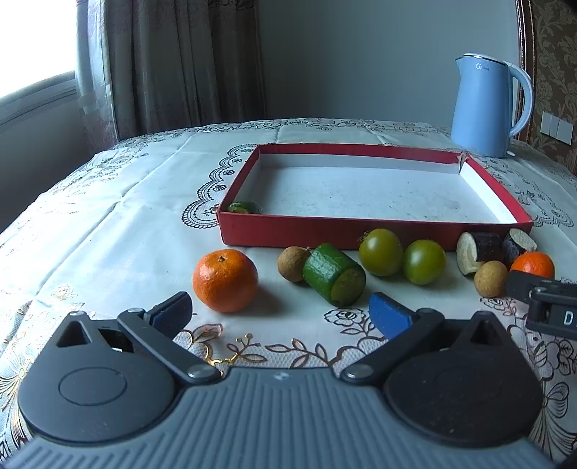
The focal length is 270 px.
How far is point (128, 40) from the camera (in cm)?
58.2
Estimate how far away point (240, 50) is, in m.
1.083
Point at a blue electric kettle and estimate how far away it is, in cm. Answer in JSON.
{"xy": [485, 105], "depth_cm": 40.8}
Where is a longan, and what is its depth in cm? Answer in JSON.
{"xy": [293, 263], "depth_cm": 18.6}
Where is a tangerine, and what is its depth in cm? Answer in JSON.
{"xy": [225, 280], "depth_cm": 15.9}
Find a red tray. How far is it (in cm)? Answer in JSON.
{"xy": [325, 231], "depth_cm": 21.1}
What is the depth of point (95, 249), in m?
0.239
